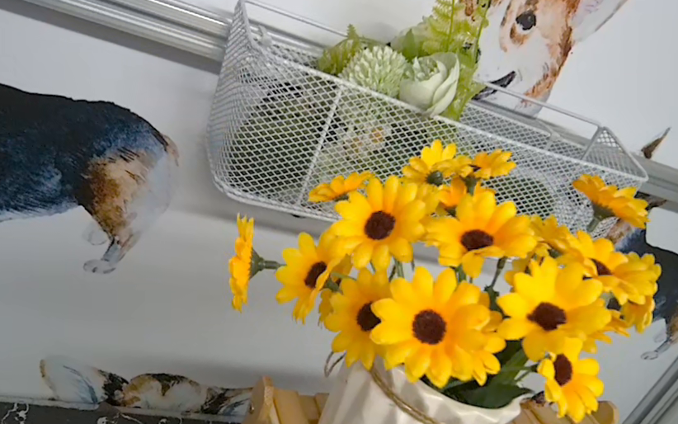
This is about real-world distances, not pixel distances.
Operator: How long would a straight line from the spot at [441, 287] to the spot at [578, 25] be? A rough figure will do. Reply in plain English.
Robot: Best guess: 51 centimetres.
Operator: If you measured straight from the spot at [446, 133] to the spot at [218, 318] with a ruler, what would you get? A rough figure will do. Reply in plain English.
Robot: Straight line: 34 centimetres.
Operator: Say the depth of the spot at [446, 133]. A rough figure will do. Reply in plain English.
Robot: Somewhere near 46 centimetres.
